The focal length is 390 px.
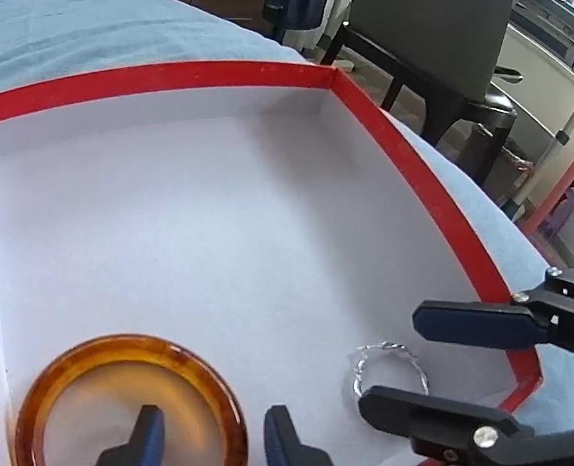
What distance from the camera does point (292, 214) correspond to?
192 mm

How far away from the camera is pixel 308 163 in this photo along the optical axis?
221 millimetres

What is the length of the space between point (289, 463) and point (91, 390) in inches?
2.91

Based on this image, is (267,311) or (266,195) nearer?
(267,311)

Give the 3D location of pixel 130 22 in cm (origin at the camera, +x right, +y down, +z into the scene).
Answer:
(-14.8, -23.2, 34.5)

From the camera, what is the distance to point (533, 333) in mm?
124

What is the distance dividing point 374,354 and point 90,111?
17.8 cm

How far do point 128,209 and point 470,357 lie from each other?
16.8cm

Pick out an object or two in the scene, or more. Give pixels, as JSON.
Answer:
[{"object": "chair", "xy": [435, 8]}, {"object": "amber bangle", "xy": [44, 387]}, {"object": "twisted silver hoop earring", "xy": [389, 363]}]

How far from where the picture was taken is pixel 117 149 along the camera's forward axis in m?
0.189

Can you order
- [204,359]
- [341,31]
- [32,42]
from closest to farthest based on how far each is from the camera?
1. [204,359]
2. [32,42]
3. [341,31]

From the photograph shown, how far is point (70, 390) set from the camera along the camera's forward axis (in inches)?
4.23

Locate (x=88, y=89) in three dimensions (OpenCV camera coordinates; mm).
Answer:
(-93, -77, 168)

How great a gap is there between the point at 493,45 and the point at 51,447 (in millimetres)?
933

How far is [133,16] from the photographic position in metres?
0.375

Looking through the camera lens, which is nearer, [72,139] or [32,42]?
[72,139]

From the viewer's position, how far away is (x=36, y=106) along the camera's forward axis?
0.156m

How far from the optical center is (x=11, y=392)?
0.098 metres
